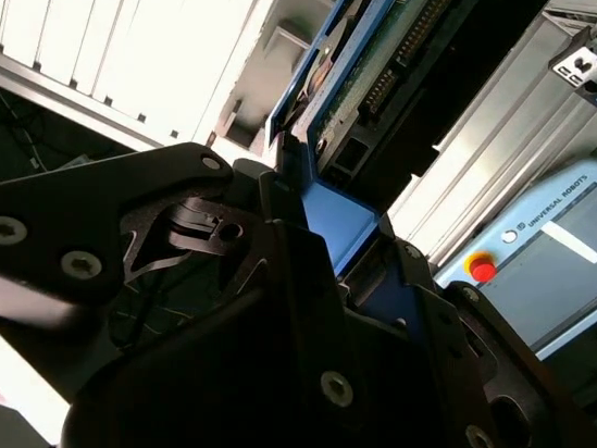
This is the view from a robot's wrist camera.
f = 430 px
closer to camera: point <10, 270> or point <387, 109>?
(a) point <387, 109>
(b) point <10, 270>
b
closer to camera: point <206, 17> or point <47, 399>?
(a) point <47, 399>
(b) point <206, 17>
a
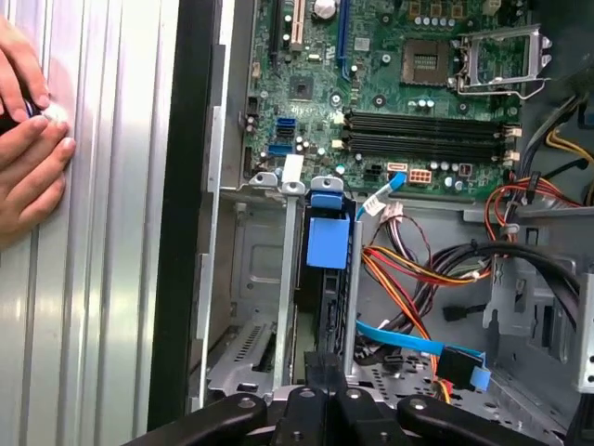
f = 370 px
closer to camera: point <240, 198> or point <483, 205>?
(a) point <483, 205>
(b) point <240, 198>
b
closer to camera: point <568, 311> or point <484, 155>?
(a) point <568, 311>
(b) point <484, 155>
a
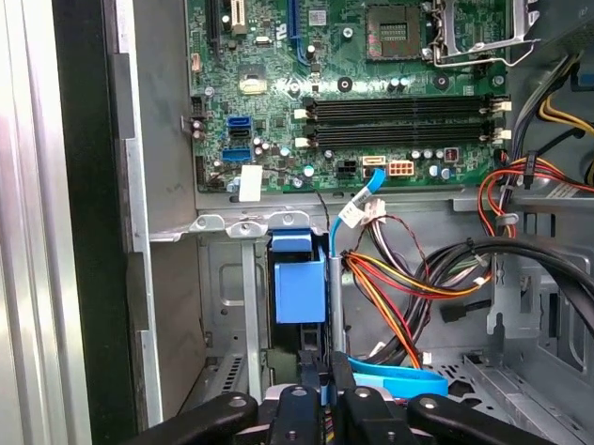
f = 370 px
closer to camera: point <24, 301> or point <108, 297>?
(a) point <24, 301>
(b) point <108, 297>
b
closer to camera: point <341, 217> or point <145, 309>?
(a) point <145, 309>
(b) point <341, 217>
a
